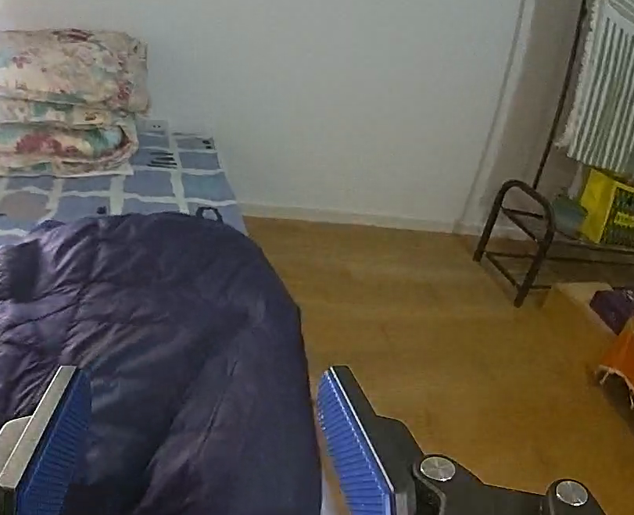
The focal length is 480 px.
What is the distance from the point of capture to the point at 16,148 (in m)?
0.92

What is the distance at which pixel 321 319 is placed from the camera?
125.7 centimetres

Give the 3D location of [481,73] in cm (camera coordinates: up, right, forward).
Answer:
(68.3, 66.4, 168.2)

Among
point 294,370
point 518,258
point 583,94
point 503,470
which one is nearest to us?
point 294,370

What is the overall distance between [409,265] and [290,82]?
0.73 metres

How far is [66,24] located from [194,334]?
4.111 feet

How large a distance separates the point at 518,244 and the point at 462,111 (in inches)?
24.97

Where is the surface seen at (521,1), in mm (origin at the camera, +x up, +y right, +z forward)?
(959, 853, 1567)

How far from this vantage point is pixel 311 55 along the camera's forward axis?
4.828 feet

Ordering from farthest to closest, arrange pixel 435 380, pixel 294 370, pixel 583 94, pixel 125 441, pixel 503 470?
pixel 583 94, pixel 435 380, pixel 503 470, pixel 294 370, pixel 125 441

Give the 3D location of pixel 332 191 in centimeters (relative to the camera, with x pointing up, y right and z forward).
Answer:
(23.8, 6.0, 175.3)

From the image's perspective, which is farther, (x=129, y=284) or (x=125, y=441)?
(x=129, y=284)

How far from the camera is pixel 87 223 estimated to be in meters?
0.46

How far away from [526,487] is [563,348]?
638 millimetres

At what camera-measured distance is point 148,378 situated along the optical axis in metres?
0.36

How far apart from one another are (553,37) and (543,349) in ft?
4.05

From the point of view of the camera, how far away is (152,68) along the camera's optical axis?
133.6 centimetres

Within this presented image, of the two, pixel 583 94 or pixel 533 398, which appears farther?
pixel 583 94

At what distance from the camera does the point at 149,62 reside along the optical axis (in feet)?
4.34

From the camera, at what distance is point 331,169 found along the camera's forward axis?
1707 millimetres

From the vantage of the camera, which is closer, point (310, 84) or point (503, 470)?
point (503, 470)

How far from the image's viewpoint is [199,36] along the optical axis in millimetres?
1335

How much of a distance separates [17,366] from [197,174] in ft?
2.91
